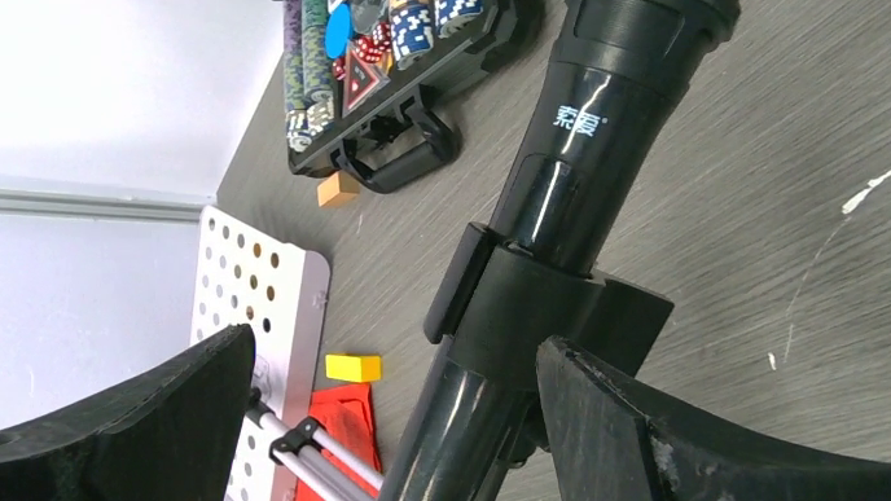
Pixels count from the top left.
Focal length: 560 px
Someone named the side of the glossy black cylindrical microphone that the yellow block at (350, 368) is on and got it right. Which side did they name, right or left? Left.
In the camera image, which side of the glossy black cylindrical microphone, left or right, is the one nearer the gripper? Left.
Which would a tape measure from the camera show a smaller reading for, the glossy black cylindrical microphone or the yellow block at (350, 368)? The glossy black cylindrical microphone.
If the gripper moves right in the camera's view, relative to the yellow block at (350, 368) is it heading away from it or toward it? Away from it.
